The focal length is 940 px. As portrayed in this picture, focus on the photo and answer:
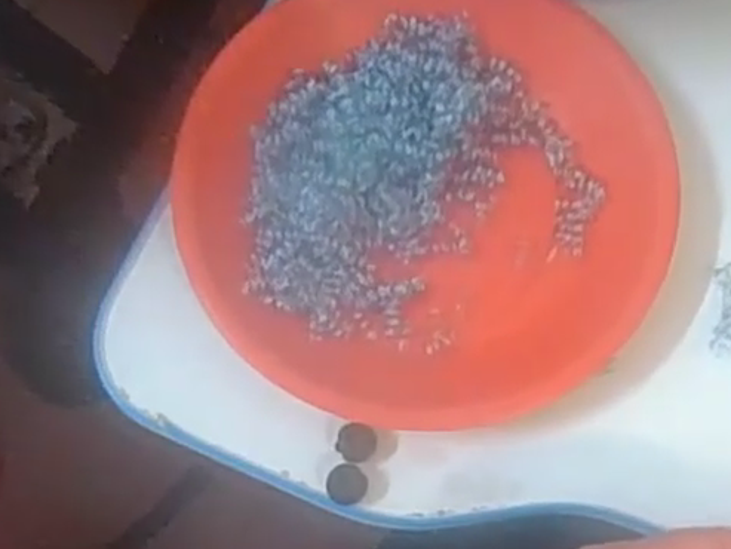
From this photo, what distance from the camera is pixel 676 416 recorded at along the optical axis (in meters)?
0.367

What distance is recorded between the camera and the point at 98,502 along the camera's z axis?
1.190m

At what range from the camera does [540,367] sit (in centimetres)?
37.8

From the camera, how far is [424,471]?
36.8 centimetres

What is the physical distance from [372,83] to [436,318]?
100mm

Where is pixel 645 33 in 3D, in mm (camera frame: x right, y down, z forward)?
(124, -105, 412)

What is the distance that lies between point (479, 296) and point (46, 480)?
2.916ft

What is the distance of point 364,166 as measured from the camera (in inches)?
15.08

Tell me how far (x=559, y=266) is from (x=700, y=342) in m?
0.066

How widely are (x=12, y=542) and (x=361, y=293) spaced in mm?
879

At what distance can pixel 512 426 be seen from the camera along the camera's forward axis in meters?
0.371

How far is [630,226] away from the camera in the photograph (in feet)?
1.261

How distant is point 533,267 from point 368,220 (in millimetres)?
71

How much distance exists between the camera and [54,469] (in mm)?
1143

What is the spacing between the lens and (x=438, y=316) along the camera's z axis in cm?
38.5

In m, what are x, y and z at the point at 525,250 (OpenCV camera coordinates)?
(0.067, -0.010, 0.391)

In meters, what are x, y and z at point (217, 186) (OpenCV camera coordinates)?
(-0.058, -0.035, 0.389)

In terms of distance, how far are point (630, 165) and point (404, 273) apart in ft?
0.343
